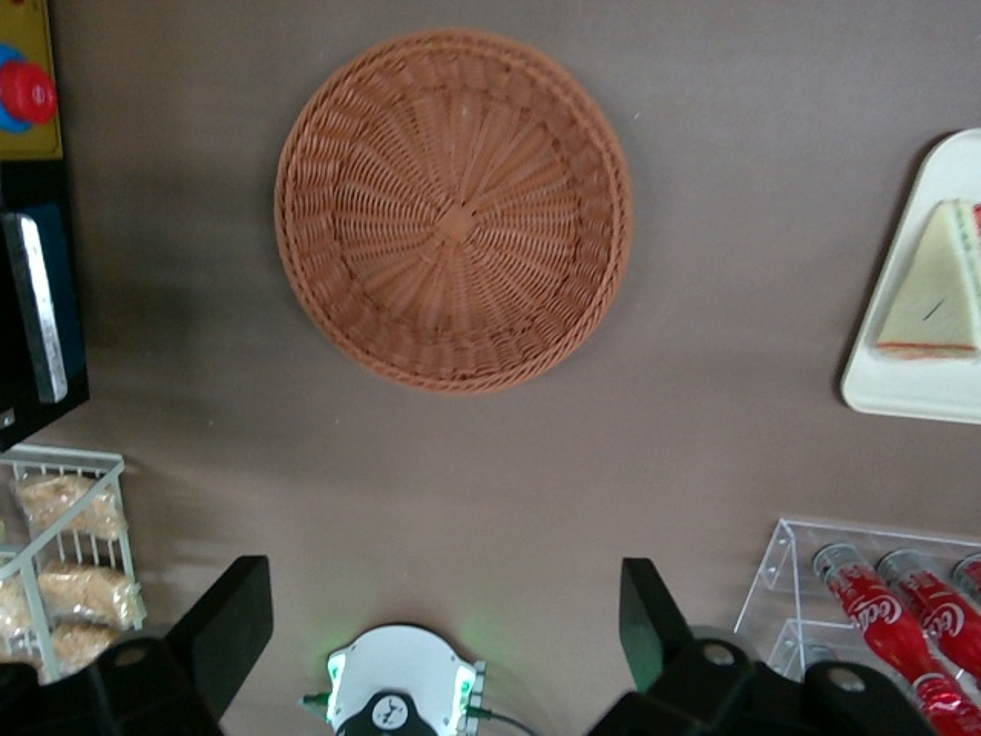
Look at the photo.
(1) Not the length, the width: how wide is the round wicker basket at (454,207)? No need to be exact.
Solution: 29 cm
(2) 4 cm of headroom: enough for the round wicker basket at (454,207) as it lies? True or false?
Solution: False
